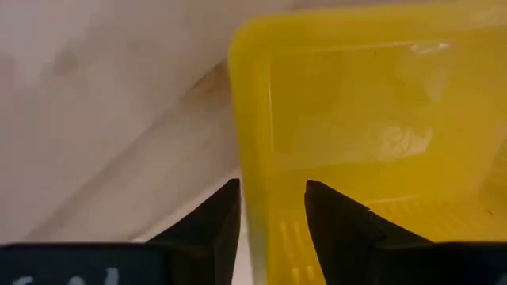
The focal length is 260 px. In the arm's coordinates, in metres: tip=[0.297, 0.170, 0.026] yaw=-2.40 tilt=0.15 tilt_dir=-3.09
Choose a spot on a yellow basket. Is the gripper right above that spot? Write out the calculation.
Yellow basket: pixel (370, 83)
Where the gripper would land: (265, 152)
Error right in the picture: about 0.053 m
Error up in the picture: about 0.036 m
Picture right, in the arm's axes = (cos(yaw), sin(yaw)) = (cos(-2.40), sin(-2.40)) = (-0.737, -0.675)
Picture up, in the arm's axes = (-sin(yaw), cos(yaw)) = (0.675, -0.737)
Move = error right * picture right + error up * picture up = 0.053 * (-0.737, -0.675) + 0.036 * (0.675, -0.737) = (-0.015, -0.062) m
Target = tip + move = (0.297, 0.170) + (-0.015, -0.062) = (0.282, 0.108) m
Length of the move = sqrt((-0.015)^2 + (-0.062)^2) = 0.064 m
Lined up (within 0.02 m)? 0.064 >= 0.02, so no
